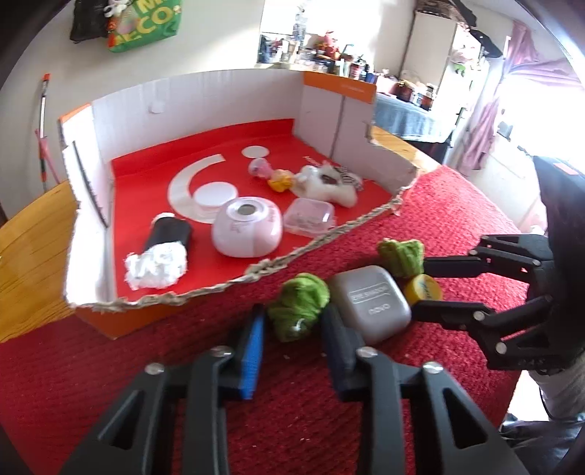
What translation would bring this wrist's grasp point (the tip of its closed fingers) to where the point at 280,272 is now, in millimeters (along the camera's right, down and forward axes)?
(-8, -22, 15)

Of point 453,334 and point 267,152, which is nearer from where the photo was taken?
point 453,334

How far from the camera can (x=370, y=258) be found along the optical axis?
16.5 centimetres

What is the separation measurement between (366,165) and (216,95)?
190 mm

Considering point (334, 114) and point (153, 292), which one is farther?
point (334, 114)

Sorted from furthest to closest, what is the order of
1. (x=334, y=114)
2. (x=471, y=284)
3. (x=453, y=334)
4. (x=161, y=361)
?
(x=334, y=114), (x=471, y=284), (x=453, y=334), (x=161, y=361)

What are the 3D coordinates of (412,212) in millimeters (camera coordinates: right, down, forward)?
(130, -45, 220)

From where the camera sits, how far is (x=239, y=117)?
0.778 ft

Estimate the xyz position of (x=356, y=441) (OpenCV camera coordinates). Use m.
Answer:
(0.032, 0.097, 0.082)

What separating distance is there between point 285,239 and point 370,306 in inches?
2.92

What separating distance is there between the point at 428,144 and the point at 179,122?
1.529m

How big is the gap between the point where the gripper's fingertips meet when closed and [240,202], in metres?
0.077

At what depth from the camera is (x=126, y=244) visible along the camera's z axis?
0.139 meters

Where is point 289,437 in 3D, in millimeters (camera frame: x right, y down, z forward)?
(-2, 89, 82)

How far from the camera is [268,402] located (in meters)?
0.093

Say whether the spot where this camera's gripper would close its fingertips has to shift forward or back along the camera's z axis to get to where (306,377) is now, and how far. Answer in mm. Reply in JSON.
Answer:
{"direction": "back", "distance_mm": 26}

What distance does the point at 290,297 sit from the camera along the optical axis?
11.4cm

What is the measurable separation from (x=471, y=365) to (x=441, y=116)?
1.582m

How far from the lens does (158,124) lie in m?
0.185

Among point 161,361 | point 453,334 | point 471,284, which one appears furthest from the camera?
point 471,284

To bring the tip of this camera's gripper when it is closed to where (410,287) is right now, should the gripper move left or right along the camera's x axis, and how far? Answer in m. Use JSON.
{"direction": "right", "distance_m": 0.079}

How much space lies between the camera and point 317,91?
0.754 ft

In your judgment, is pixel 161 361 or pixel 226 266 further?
pixel 226 266

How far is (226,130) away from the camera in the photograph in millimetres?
239

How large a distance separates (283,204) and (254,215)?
0.061 meters

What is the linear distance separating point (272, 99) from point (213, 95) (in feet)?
0.256

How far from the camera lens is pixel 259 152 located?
25.1 centimetres
